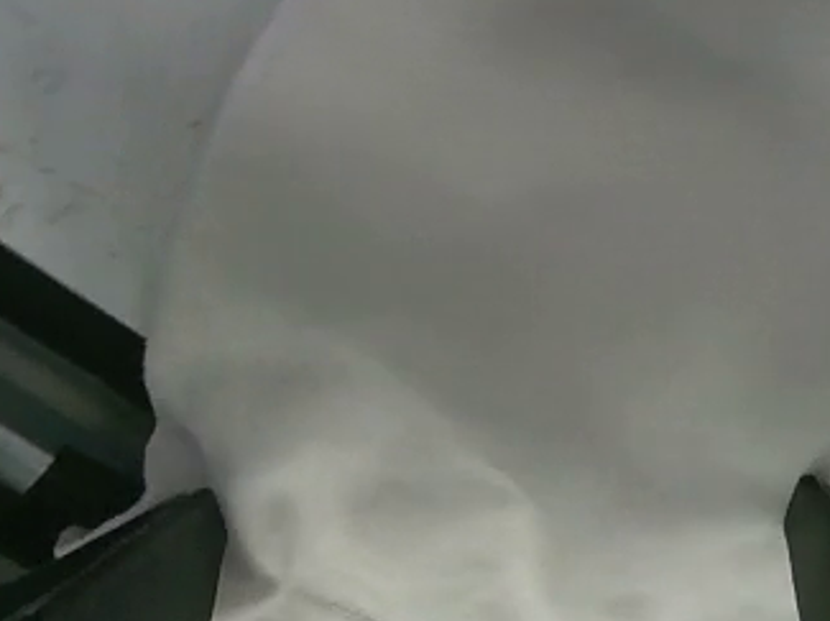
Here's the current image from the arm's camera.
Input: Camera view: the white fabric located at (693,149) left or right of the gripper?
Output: It's right for the white fabric located at (693,149).
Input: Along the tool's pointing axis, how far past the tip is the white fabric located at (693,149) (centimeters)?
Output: 1.3 cm in the pointing direction.
